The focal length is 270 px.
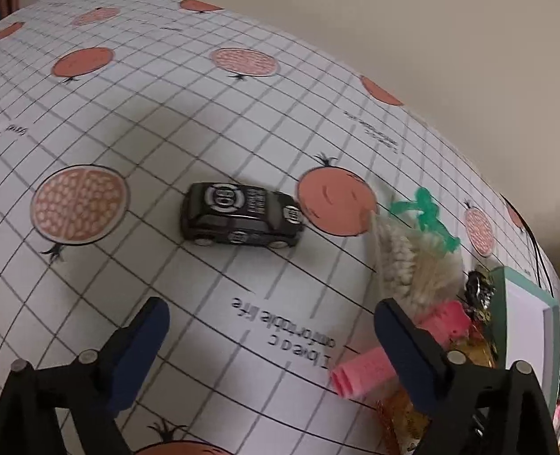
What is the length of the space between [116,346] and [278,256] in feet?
0.365

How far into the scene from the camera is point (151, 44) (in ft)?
0.734

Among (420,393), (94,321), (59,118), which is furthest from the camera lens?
(59,118)

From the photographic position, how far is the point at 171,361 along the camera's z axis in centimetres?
12.1

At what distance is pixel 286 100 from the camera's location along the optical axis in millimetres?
236

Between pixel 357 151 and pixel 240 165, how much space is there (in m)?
0.113

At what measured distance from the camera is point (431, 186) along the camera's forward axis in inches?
10.01

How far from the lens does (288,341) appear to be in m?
0.145

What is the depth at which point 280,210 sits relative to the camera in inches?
6.14

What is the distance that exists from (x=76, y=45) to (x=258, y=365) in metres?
0.371

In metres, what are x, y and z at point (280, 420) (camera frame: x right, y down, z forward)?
(0.001, 0.107, 0.123)

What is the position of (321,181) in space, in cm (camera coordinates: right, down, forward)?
(3.1, -3.5, 20.4)

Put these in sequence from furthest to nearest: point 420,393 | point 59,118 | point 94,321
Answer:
point 59,118, point 94,321, point 420,393

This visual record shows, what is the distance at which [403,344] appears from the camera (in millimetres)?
82

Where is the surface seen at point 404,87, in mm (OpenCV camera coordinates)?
(182, -201, 327)

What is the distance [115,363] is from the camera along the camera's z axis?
62 mm

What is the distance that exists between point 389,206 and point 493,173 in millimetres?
310

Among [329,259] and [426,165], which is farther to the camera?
[426,165]

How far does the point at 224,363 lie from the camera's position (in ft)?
0.424

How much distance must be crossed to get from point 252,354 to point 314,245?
7.9 centimetres

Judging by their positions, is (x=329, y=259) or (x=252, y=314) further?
(x=329, y=259)

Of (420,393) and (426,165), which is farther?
(426,165)

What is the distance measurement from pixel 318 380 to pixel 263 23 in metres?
0.413
